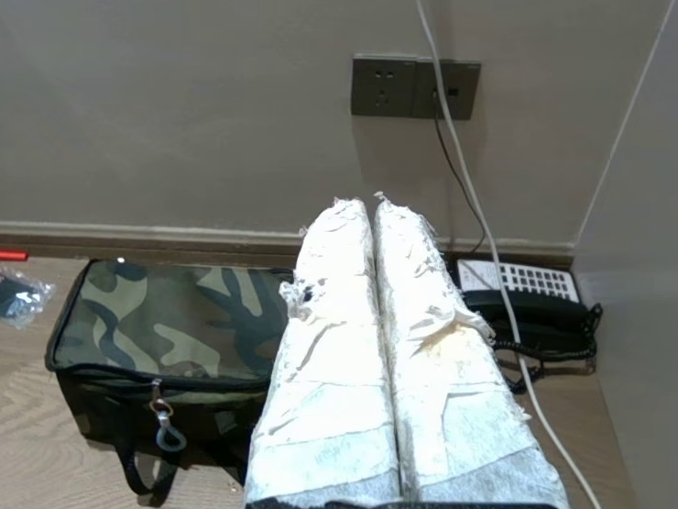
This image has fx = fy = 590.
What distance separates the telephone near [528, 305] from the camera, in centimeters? around 93.2cm
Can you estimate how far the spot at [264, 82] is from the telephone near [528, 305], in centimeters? around 52.5cm
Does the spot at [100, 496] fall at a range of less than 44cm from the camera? no
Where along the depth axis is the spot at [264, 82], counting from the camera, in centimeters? around 82.7cm
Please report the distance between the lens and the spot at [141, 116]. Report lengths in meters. around 0.869m
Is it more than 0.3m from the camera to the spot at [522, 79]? yes
